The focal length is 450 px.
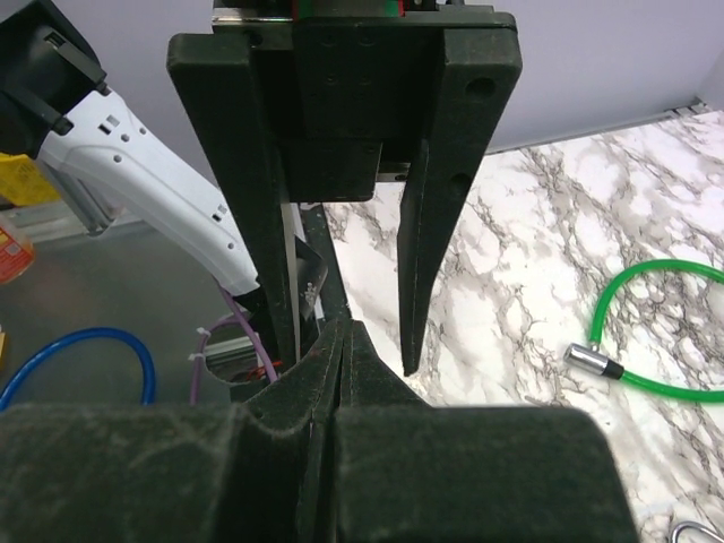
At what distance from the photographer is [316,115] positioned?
139mm

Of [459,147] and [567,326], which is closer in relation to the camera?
[459,147]

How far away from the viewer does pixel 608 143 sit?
2.361 feet

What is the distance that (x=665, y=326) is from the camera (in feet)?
1.718

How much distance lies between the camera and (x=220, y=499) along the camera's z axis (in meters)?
0.033

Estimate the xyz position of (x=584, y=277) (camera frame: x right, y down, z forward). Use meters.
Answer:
(0.283, 0.005, 0.570)

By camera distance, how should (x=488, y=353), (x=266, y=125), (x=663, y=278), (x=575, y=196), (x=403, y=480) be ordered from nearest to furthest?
(x=403, y=480) < (x=266, y=125) < (x=488, y=353) < (x=663, y=278) < (x=575, y=196)

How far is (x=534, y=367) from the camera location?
503 millimetres

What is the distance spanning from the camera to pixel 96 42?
49.6cm

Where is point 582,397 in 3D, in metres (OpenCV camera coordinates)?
(0.236, 0.135, 0.480)

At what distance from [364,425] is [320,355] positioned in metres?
0.078

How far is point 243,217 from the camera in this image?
142 millimetres

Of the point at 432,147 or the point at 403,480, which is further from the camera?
the point at 432,147

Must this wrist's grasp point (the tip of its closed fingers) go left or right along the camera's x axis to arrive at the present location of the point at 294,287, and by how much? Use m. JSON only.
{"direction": "left", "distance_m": 0.021}

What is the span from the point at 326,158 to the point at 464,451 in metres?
0.151

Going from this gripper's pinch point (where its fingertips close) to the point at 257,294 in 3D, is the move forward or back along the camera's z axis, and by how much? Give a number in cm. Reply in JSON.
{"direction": "forward", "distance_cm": 26.6}

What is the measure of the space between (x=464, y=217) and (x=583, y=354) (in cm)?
24.8

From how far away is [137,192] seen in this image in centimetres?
34.5

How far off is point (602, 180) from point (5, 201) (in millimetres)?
932

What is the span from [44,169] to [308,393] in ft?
2.123

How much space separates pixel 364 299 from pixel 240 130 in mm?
451

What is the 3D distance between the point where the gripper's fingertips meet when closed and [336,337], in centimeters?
2.4

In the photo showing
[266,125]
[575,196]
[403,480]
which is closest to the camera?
[403,480]

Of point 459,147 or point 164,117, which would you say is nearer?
point 459,147

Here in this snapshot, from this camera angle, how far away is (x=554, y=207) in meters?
0.642

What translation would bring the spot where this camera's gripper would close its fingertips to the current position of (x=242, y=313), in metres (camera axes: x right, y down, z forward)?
(-0.115, 0.020, 0.291)

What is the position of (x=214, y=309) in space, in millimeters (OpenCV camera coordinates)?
(-192, 45, 565)
